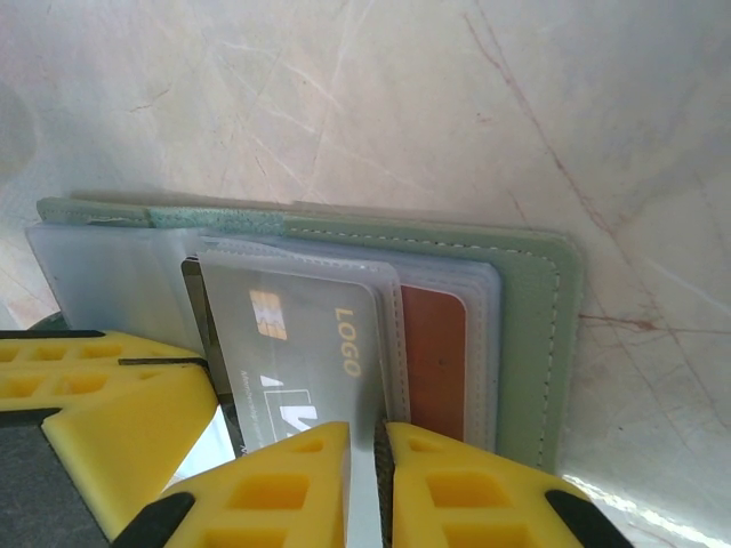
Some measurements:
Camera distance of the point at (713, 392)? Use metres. 0.068 metres
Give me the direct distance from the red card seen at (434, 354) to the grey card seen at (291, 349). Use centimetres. 3.2 centimetres
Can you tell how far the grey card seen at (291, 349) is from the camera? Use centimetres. 9.6 centimetres
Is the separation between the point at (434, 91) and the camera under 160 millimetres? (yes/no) Yes
